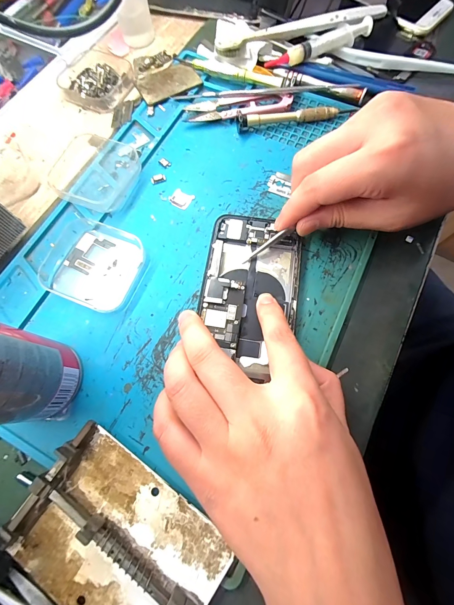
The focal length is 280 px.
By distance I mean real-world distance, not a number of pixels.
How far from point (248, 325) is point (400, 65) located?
0.990 ft

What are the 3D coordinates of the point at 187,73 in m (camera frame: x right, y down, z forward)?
(-0.039, -0.228, 0.277)

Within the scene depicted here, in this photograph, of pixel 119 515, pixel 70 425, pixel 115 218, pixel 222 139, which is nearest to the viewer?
pixel 119 515

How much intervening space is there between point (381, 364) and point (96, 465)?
0.644 ft

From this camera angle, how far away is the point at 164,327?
0.203 meters

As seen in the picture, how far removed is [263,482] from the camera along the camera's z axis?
0.122 metres

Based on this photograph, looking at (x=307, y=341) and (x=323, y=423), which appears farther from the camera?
(x=307, y=341)

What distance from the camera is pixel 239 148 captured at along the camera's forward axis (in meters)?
0.253

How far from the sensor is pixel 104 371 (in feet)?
0.635

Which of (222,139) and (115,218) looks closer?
(115,218)

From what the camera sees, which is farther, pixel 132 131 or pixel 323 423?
pixel 132 131

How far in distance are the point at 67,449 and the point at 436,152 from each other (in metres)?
0.261

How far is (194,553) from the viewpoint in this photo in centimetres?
15.6

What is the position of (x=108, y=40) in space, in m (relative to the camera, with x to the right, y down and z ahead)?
(-0.131, -0.290, 0.307)

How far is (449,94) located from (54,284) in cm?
40.8

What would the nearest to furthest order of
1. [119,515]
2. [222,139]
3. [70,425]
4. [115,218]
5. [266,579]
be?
[266,579] → [119,515] → [70,425] → [115,218] → [222,139]

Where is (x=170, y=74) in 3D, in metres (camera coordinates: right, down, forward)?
(-0.056, -0.228, 0.277)

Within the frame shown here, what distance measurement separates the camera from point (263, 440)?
0.126 metres

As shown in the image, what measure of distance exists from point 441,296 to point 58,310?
1.894 feet

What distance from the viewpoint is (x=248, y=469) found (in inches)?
4.90

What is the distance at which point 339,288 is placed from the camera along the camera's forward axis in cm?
20.9

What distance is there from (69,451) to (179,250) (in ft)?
0.499

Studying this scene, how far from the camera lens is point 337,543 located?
4.40 inches
